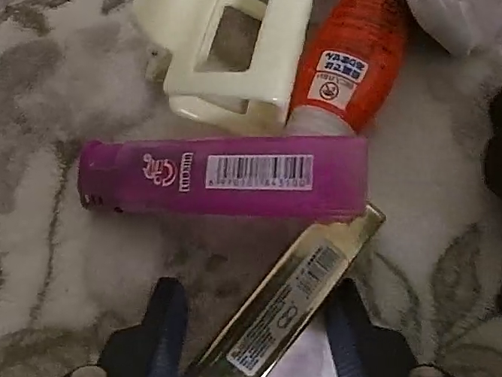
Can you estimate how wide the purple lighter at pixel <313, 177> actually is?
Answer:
1.8 cm
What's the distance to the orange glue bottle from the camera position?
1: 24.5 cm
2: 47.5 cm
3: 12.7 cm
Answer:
3
